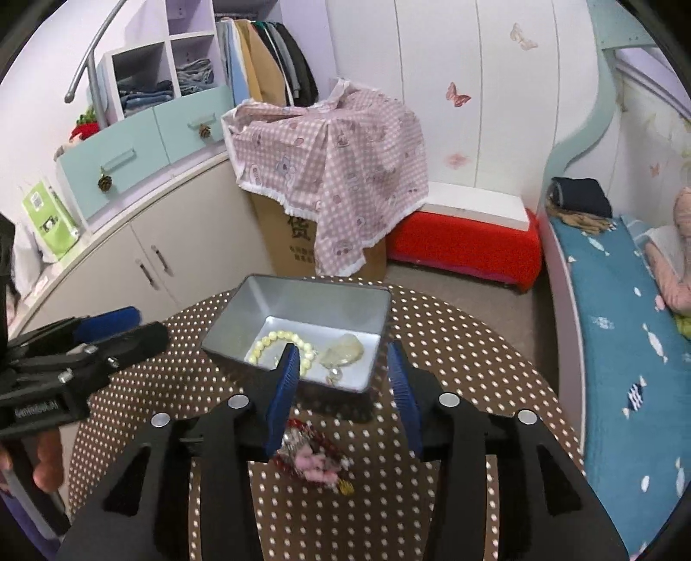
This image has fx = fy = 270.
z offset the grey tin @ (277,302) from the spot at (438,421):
0.210 meters
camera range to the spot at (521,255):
1.022 meters
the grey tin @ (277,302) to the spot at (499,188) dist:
1.424 meters
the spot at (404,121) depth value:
0.988 meters
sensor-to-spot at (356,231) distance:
0.853 meters
